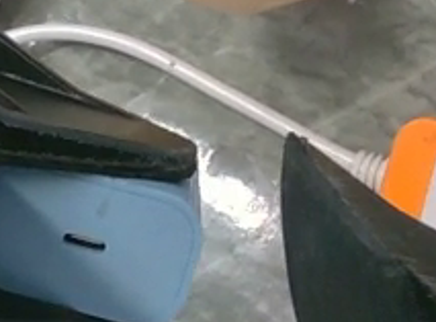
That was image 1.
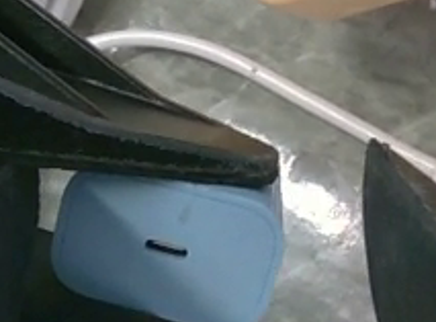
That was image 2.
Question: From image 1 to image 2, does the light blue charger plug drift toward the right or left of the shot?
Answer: right

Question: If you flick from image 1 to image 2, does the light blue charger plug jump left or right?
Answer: right

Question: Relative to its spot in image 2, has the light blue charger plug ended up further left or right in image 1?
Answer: left

